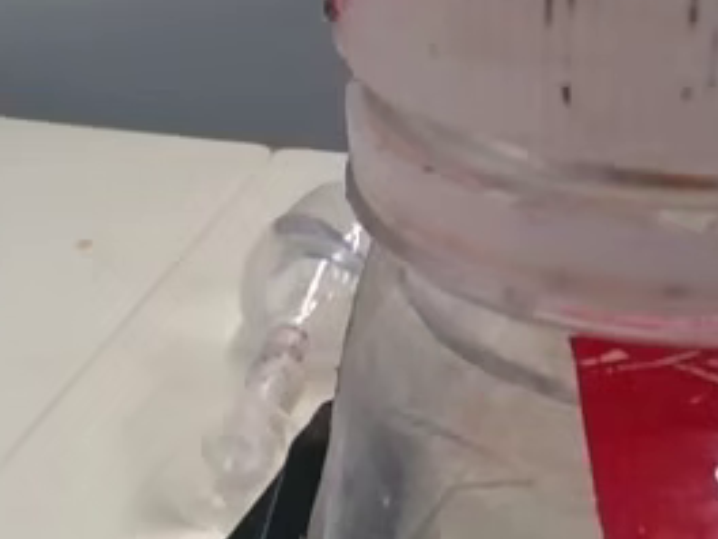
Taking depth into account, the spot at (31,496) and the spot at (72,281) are 6.3in apart.
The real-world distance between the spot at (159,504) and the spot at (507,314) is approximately 14.5in.
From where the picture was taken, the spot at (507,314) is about 2.4in away.
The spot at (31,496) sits 16.5in from the camera.
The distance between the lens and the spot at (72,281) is 21.8in.
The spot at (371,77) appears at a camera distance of 2.4in.
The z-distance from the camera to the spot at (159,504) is 16.1in.
